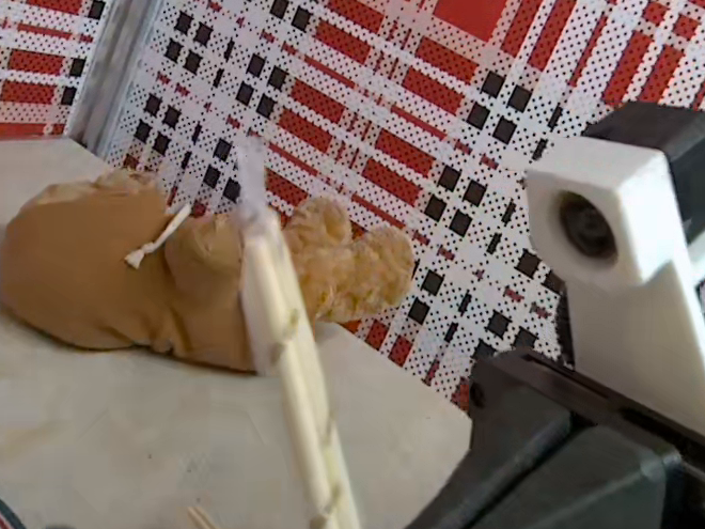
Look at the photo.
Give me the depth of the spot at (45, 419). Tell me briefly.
From the lens, the spot at (45, 419) is about 0.454m away.
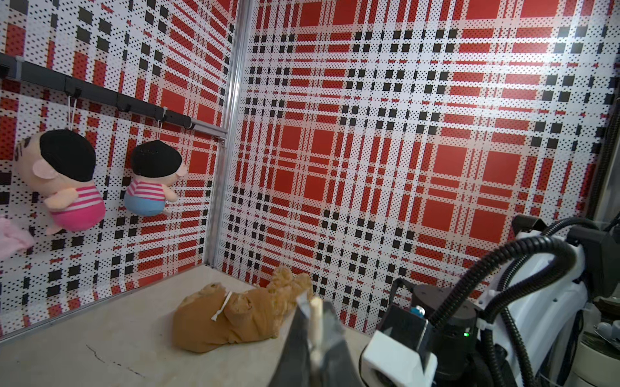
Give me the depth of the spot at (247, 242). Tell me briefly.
From the lens, the spot at (247, 242) is about 0.806m away.
